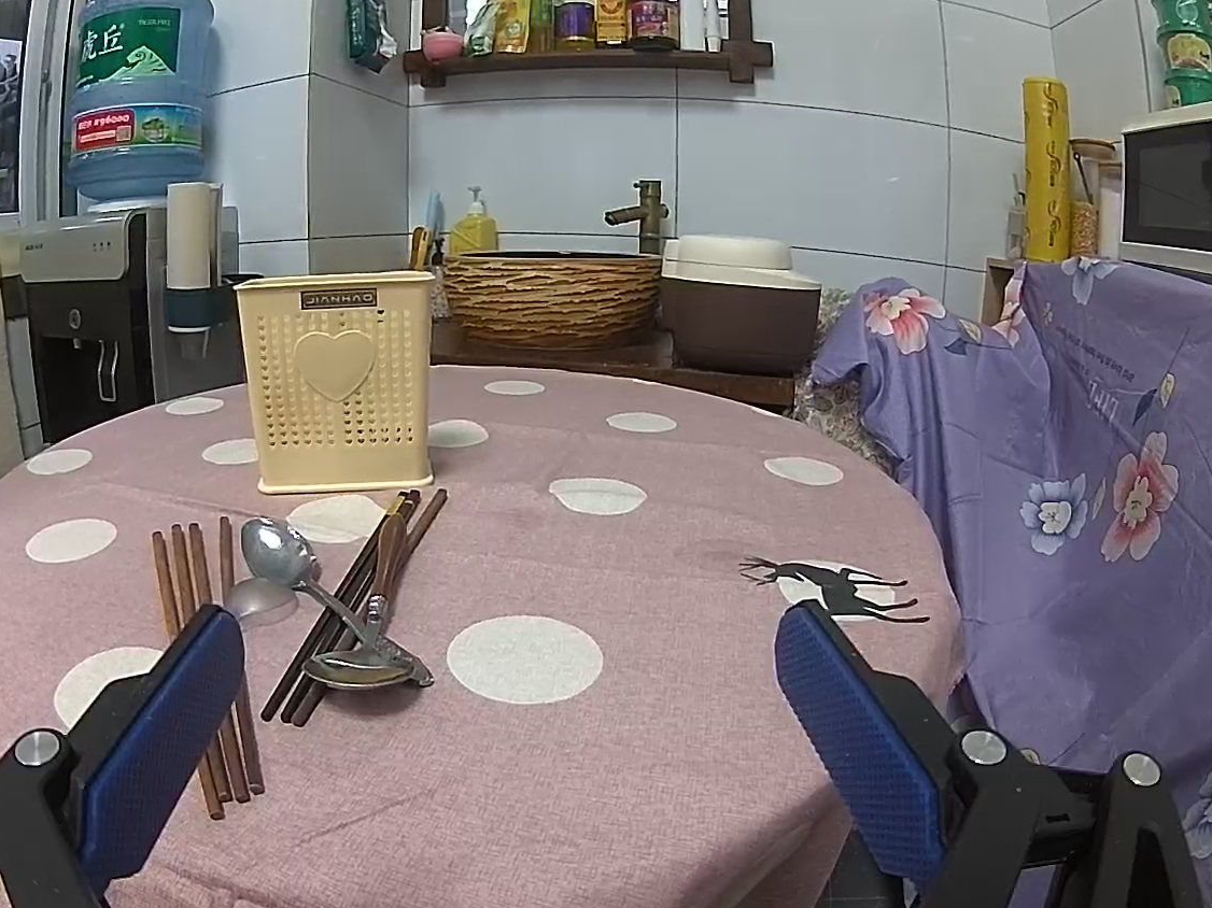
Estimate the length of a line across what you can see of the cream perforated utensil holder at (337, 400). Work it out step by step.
Physical size ≈ 13.2 cm
Edge pixels: (247, 385), (428, 379)
Size in the image = √((428 − 247)² + (385 − 379)²) = 181 px
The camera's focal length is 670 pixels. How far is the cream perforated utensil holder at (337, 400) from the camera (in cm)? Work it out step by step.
Depth = focal length × physical size / size in the image = 670 × 13.2 / 181 = 48.9 cm
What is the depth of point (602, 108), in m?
1.259
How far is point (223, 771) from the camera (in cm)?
20.6
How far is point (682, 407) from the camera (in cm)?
71.9
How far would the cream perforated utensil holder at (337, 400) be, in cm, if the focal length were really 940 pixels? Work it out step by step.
Depth = focal length × physical size / size in the image = 940 × 13.2 / 181 = 68.6 cm
